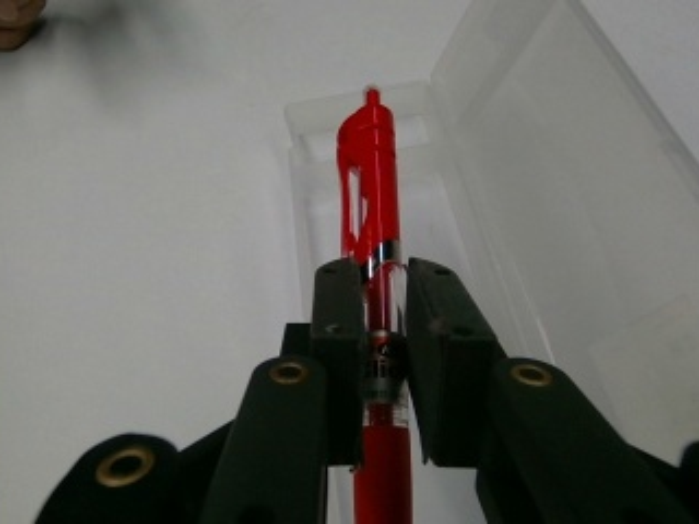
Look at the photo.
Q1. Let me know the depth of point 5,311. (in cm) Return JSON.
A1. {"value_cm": 21.0}

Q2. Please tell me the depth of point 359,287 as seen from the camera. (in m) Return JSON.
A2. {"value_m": 0.088}

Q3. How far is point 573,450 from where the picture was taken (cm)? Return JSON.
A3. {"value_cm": 5.4}

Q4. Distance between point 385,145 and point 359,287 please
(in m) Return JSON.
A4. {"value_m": 0.040}

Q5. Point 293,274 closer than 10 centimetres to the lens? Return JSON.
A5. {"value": false}

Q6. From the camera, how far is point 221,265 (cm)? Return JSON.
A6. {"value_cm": 21.2}

